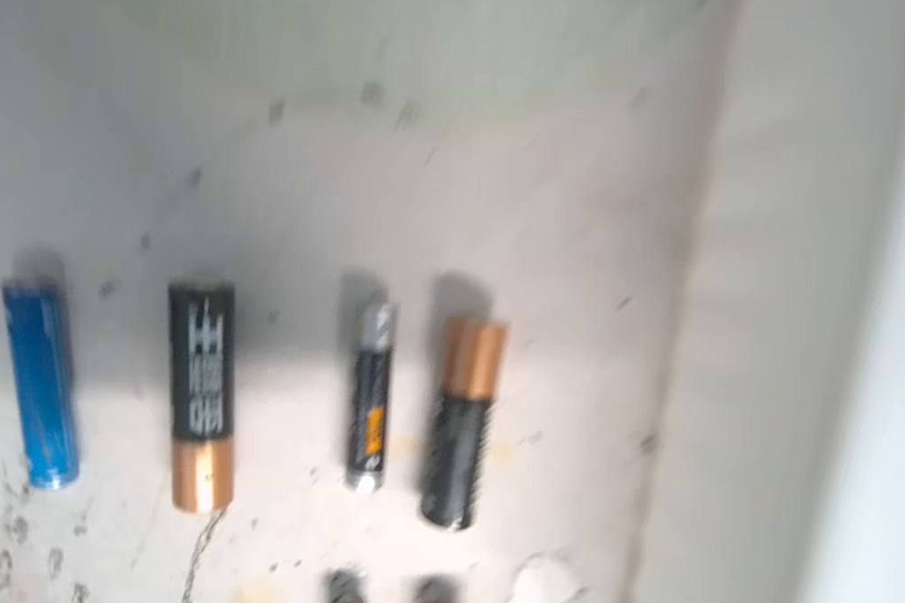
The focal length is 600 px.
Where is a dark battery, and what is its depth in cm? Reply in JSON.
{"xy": [200, 300], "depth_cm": 12.3}
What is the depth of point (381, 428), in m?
0.14
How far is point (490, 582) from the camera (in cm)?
16.0
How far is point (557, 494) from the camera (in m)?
0.16
